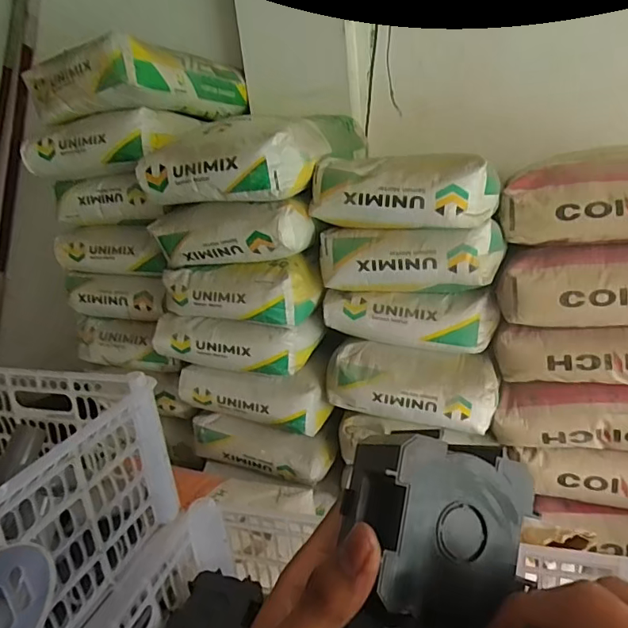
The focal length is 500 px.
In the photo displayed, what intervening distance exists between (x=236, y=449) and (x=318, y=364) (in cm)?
29.3

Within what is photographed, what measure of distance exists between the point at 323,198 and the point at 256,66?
2.343 feet

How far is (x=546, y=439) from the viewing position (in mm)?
958

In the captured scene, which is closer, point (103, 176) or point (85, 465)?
point (85, 465)

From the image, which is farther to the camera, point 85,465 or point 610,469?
point 610,469

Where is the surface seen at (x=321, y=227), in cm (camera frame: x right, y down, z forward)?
(1.6, -18.5, 106.9)

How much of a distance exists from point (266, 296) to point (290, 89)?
2.602 ft

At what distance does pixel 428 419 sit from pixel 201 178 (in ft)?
2.178

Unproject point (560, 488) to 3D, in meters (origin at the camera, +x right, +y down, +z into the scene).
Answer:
(0.482, 0.343, 0.981)

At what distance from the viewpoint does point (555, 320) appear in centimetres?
90.6

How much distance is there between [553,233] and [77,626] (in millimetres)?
896

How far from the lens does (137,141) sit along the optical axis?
1155 mm

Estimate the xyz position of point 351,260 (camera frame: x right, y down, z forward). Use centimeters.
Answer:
(7.5, -10.7, 100.4)

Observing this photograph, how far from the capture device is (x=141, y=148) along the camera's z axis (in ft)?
3.782

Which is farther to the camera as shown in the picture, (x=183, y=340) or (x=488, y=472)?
(x=183, y=340)

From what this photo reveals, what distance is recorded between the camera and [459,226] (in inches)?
35.83

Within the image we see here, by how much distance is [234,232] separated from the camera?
102.1 centimetres

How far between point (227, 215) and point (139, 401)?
646 mm

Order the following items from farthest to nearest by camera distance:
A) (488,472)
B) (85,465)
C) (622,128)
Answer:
(622,128) > (85,465) > (488,472)

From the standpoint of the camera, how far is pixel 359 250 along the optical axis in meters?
0.991

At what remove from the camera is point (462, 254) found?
923 mm

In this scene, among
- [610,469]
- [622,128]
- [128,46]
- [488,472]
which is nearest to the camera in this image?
[488,472]

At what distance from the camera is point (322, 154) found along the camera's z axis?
3.386ft
